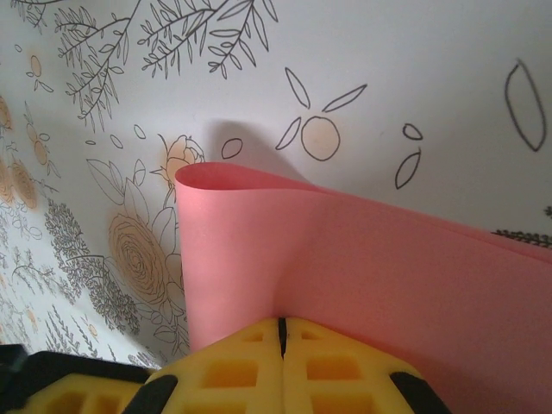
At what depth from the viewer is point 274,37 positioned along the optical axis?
6.9 centimetres

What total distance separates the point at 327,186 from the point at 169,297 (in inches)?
3.37

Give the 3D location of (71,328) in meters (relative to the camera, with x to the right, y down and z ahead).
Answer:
(-0.135, 0.079, 0.217)

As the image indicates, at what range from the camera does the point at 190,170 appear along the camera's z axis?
0.088 meters

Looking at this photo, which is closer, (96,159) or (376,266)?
(376,266)

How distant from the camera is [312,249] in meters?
0.079

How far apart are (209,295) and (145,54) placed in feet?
0.235

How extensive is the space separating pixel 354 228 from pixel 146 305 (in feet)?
0.354

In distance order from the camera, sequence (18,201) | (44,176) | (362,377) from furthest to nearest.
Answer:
(18,201) > (44,176) > (362,377)

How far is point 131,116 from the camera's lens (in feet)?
0.352

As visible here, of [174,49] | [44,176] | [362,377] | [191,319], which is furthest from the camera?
[44,176]

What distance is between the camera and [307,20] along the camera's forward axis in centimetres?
6.4

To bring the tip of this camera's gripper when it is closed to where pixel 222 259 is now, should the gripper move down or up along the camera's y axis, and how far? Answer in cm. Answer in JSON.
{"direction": "up", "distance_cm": 2.1}

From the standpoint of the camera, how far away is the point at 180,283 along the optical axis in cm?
12.0

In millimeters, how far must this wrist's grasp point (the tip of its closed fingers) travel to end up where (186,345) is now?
57

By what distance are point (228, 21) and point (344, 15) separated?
2.8 cm

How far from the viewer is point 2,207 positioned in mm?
227

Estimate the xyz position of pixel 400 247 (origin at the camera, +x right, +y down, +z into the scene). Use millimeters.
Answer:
(24, 8, 67)

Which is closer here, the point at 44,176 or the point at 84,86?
the point at 84,86

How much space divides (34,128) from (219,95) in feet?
0.403

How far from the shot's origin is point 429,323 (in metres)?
0.068

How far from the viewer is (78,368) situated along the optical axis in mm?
110

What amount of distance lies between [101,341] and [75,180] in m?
0.100

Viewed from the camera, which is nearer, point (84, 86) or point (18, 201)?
point (84, 86)

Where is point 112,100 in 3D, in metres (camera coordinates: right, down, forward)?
(-0.055, -0.035, 0.111)

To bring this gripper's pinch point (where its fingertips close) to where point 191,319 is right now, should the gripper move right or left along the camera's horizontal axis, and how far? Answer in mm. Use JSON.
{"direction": "left", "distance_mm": 30}

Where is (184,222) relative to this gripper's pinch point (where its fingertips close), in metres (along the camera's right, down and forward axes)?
(-0.027, -0.031, 0.000)
